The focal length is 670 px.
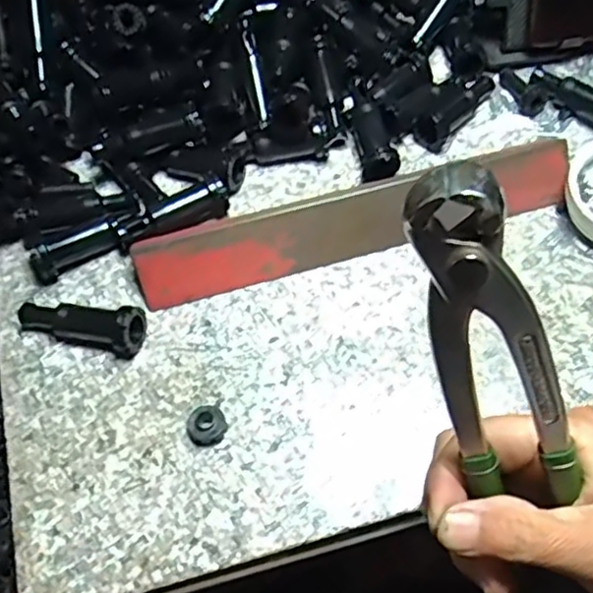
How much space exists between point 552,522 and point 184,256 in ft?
0.801

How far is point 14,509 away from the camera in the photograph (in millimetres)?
330

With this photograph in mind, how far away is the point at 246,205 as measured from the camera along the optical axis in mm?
426

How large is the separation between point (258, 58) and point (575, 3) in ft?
0.881

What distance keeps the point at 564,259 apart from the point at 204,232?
0.208m

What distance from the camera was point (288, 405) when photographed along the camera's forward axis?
1.149 feet

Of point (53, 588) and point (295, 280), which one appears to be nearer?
point (53, 588)

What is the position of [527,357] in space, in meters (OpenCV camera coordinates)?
(0.069, 0.018, 0.195)

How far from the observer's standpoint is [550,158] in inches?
16.10

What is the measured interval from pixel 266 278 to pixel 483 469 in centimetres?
19.8

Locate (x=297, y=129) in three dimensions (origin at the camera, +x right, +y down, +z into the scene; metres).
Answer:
(0.001, -0.100, 0.420)

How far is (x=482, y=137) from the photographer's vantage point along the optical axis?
0.443 m

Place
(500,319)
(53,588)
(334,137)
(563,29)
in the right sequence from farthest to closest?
(563,29), (334,137), (53,588), (500,319)

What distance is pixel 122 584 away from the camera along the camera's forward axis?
30.7cm

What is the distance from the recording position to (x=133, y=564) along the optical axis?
31.1cm

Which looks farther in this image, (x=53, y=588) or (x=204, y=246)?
(x=204, y=246)

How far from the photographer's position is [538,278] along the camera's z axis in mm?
382

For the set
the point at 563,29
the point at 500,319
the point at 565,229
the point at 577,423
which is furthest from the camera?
the point at 563,29

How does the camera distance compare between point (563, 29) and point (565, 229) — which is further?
point (563, 29)

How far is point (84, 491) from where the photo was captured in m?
0.333

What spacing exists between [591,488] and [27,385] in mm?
287

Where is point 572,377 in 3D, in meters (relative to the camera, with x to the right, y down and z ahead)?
(0.148, 0.043, 0.348)

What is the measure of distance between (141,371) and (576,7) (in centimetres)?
43.1
